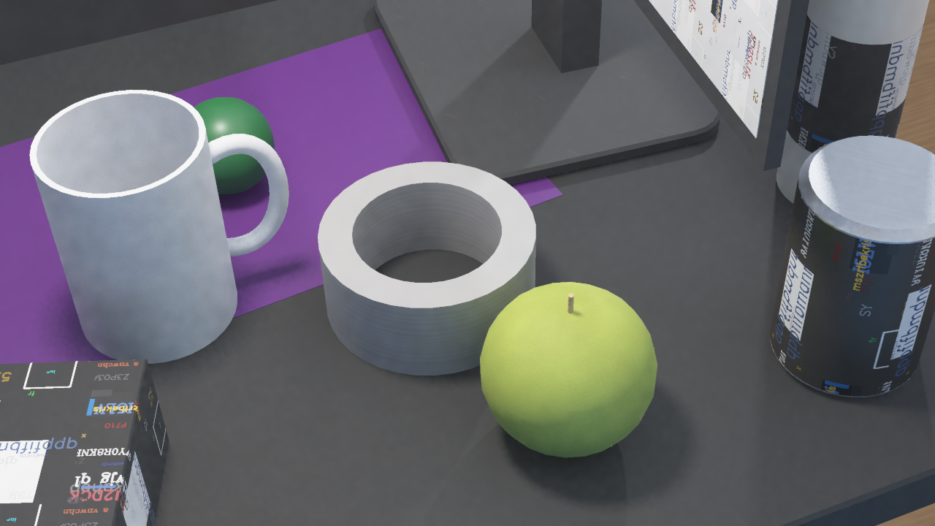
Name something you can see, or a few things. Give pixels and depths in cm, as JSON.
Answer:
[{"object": "mug", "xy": [150, 235], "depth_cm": 64.0}, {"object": "can", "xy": [858, 267], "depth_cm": 60.8}]

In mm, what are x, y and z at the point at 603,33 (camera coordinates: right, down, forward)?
(88, -149, 885)

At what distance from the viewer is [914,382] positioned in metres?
0.68

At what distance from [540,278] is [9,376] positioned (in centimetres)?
27.7

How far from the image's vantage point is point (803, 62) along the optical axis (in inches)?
28.38

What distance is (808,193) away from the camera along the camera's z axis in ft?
2.02

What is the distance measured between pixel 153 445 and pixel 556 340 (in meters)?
0.19

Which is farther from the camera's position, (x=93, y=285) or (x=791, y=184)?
(x=791, y=184)

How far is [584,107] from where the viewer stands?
2.715ft

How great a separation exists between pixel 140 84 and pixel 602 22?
301 millimetres

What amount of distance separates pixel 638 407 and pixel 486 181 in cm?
16.5

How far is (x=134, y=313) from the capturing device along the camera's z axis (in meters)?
0.67

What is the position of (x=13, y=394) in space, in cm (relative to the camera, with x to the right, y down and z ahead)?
(-20.0, 5.8, 60.3)

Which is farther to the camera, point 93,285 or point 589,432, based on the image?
point 93,285

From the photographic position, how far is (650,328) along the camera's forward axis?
27.80 inches

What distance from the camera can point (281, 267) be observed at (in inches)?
29.34

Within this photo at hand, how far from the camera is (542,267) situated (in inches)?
29.19

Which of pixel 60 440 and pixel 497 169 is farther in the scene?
pixel 497 169
